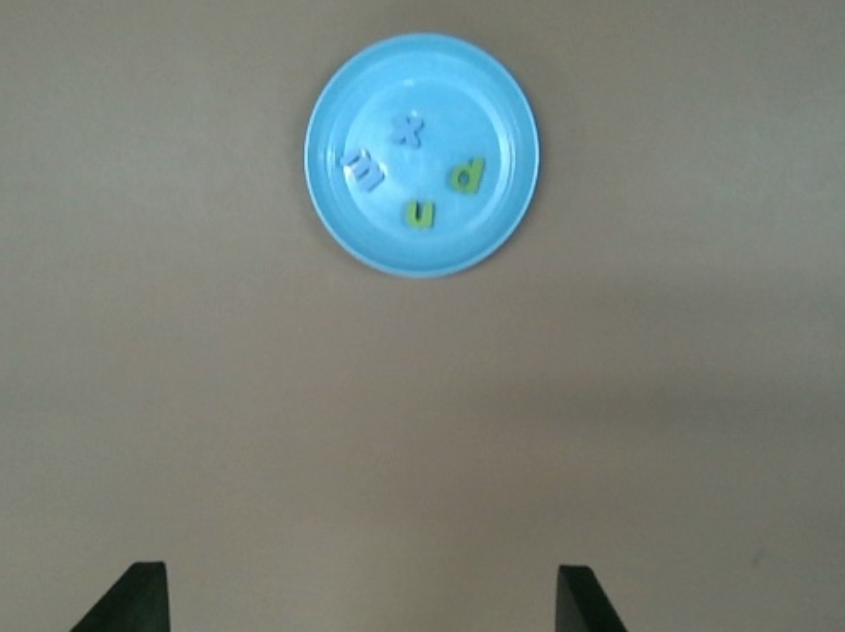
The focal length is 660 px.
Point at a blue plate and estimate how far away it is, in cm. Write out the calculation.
Pixel: (422, 133)
Endpoints: (421, 34), (421, 276)
Size in the image = 276 - 34 = 242 px
Real size ≈ 20.0 cm
Distance from the camera = focal length × real size / size in the image = 660 × 20.0 / 242 = 54.5 cm
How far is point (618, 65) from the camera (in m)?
0.563
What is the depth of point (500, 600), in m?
0.664
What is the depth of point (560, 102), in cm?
57.0
